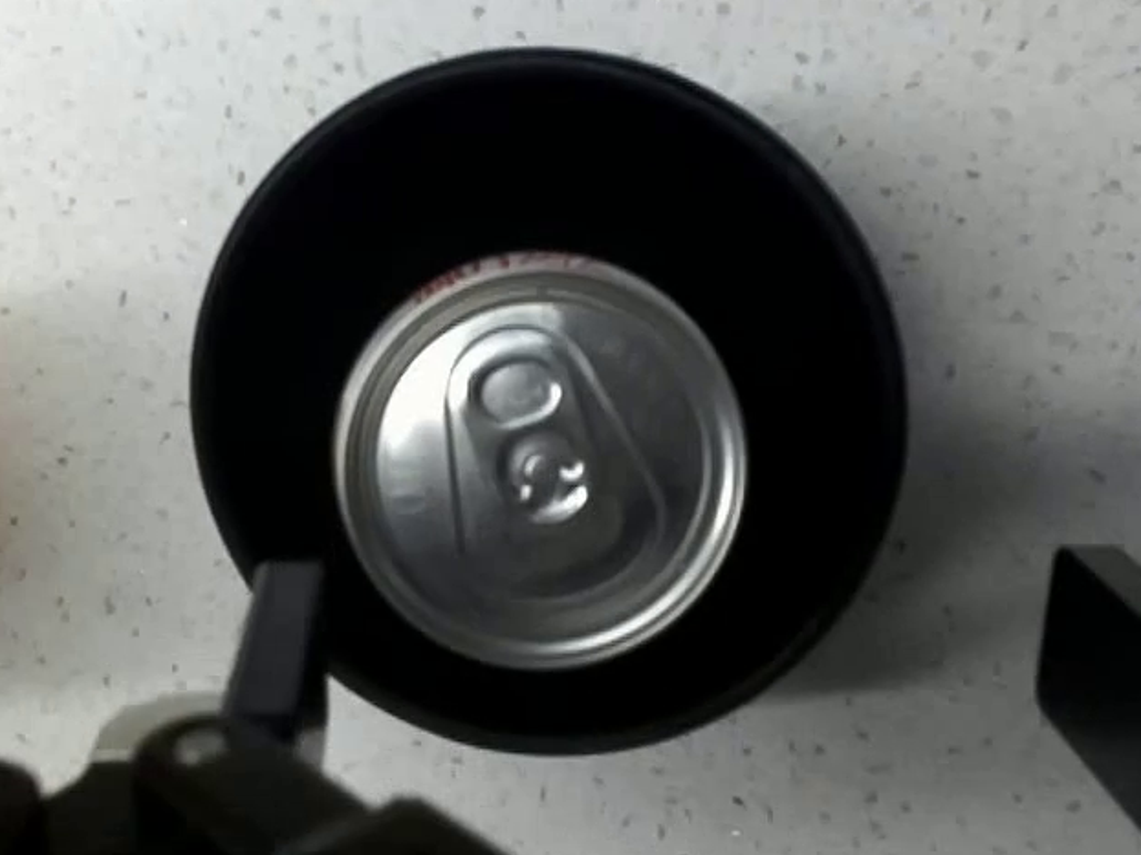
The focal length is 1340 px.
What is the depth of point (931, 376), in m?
0.268
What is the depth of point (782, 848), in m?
0.301
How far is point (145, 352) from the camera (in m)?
0.304
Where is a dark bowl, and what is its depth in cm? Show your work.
Pixel: (819, 416)
Endpoints: (302, 139), (803, 658)
Span in pixels = sqrt((803 - 302)^2 + (658 - 139)^2) = 721 px
True span ≈ 12.0 cm
Distance from the camera = focal length * true span / span in pixels = 1340 * 12.0 / 721 = 22.3 cm
